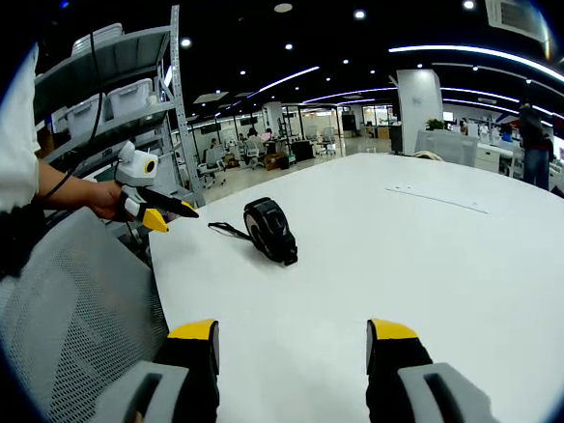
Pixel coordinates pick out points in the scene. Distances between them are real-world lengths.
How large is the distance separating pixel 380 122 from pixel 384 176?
5.67 meters

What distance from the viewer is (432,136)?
37.85 inches

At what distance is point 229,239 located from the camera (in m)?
0.41

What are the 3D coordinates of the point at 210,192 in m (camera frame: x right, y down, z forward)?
(-1.419, -0.384, 3.862)

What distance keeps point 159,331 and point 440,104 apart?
19.461ft

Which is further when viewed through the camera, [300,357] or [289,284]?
[289,284]

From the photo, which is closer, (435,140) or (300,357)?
(300,357)

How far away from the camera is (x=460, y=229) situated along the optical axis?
0.894 feet

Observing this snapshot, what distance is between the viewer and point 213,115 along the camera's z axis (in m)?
5.32

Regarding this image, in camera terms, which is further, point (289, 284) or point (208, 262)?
point (208, 262)

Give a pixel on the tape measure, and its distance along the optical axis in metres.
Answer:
(272, 230), 0.287 metres

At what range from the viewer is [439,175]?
1.888ft

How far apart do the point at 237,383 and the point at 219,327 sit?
0.254 ft

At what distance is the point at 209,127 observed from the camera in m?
5.33

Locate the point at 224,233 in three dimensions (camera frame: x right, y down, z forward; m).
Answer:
(-0.127, 0.047, 0.437)

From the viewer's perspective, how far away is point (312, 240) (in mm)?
342

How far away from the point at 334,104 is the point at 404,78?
2.23 meters

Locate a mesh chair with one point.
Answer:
(70, 317)

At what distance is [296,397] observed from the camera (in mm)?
115
